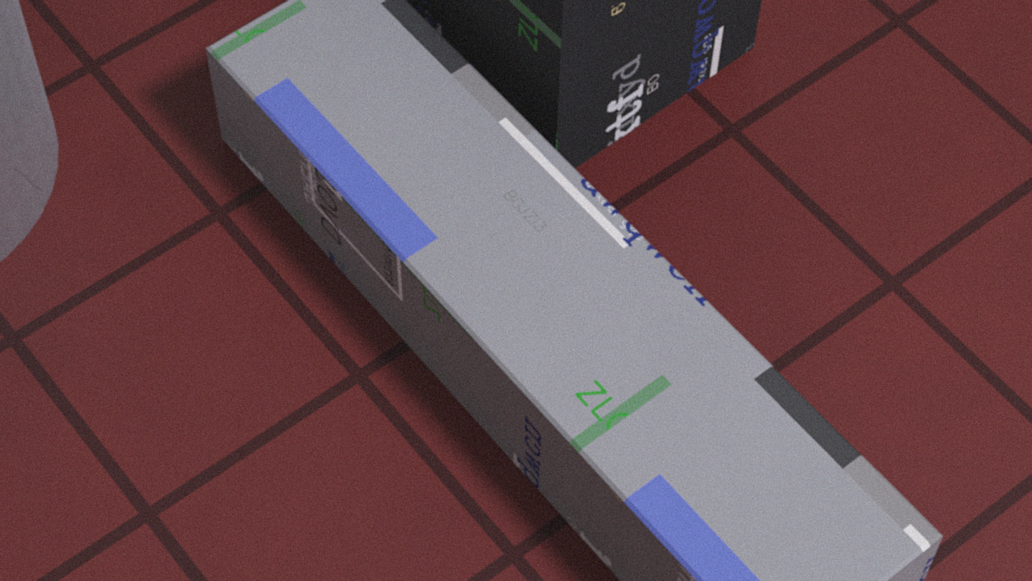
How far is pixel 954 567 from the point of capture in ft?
1.450

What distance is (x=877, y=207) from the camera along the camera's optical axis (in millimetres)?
492

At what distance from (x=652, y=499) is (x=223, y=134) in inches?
5.99

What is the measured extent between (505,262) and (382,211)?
2.9cm

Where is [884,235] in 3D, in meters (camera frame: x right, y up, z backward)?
(0.087, 0.013, -0.488)

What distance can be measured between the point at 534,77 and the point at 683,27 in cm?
4.0

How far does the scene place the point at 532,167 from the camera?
45.3 cm

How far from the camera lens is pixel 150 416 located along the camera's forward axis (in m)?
0.459

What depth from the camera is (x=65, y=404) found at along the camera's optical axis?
1.511 feet

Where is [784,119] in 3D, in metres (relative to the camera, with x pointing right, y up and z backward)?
(0.066, 0.042, -0.506)

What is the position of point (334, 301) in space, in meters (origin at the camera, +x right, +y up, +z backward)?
(-0.042, -0.002, -0.476)

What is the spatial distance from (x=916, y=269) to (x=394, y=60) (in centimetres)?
13.0

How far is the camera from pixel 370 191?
449mm

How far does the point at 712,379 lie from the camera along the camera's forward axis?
1.393ft

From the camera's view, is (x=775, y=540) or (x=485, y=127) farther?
(x=485, y=127)

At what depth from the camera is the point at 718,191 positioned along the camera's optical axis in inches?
19.45

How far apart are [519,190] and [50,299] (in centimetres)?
11.3

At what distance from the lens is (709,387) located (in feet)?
1.390

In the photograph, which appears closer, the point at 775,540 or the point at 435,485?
the point at 775,540

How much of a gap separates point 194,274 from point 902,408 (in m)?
0.164
